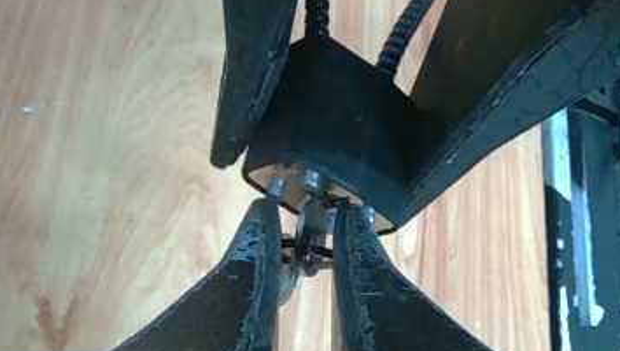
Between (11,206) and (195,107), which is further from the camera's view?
(195,107)

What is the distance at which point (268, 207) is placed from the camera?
0.14 meters

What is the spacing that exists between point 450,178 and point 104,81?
0.510 ft

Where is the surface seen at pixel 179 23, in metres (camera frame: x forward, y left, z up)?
(0.290, 0.050, 0.059)

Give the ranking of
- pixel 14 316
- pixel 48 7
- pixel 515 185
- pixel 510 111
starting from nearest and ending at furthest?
pixel 510 111 → pixel 14 316 → pixel 48 7 → pixel 515 185

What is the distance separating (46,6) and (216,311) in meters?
0.21

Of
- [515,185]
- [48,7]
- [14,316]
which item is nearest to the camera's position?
[14,316]

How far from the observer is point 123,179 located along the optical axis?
10.23 inches

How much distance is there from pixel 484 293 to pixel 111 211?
158mm

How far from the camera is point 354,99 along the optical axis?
15.2 cm

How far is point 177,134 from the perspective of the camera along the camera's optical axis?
10.81 inches

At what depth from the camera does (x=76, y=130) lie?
0.26m

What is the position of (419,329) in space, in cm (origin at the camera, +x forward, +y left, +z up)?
(8.7, -1.2, -1.7)

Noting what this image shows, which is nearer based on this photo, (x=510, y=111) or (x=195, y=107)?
(x=510, y=111)

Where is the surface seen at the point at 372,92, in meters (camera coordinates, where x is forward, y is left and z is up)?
(0.155, -0.013, 0.017)

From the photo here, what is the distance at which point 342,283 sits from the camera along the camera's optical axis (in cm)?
10.4

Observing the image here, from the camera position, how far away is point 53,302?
0.24m

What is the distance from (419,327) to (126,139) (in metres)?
0.19

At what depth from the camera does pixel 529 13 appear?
0.13 m

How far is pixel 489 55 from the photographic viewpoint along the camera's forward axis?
0.14 metres

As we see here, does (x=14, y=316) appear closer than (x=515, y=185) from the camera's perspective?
Yes

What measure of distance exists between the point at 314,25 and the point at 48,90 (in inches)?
5.30

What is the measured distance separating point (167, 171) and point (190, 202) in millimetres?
14
